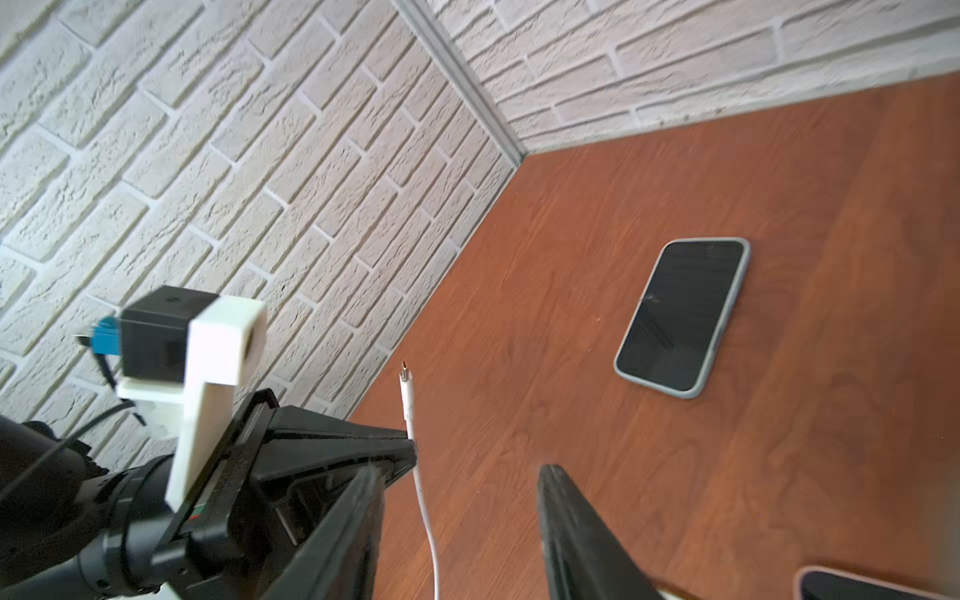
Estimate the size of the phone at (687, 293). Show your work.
True span: about 15.5 cm
Edges: (654, 388), (708, 238)
Span in the image = sqrt((708 - 654)^2 + (388 - 238)^2) = 159 px
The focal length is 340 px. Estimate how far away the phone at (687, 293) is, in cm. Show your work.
Depth = focal length * true span / span in the image = 340 * 15.5 / 159 = 33.1 cm
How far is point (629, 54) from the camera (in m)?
0.47
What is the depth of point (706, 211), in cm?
36.8
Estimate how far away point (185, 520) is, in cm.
14.6
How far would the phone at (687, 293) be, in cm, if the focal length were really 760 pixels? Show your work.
Depth = focal length * true span / span in the image = 760 * 15.5 / 159 = 74.1 cm
